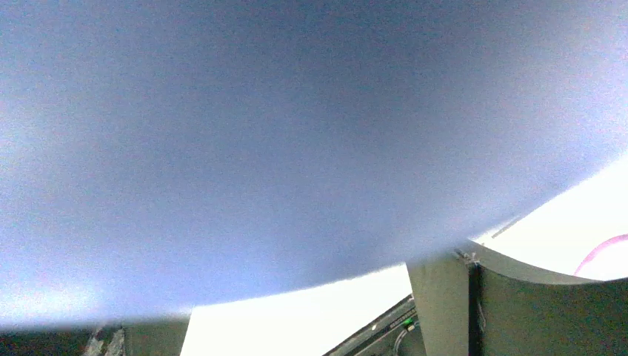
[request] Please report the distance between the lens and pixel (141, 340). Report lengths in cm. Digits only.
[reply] 8.9
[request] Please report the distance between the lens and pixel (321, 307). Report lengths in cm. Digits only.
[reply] 32.8
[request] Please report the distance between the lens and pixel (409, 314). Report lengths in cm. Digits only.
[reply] 34.2
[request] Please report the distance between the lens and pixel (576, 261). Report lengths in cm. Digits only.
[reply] 36.3
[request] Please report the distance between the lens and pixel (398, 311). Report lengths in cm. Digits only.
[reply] 34.1
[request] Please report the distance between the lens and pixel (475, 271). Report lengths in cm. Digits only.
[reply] 7.9
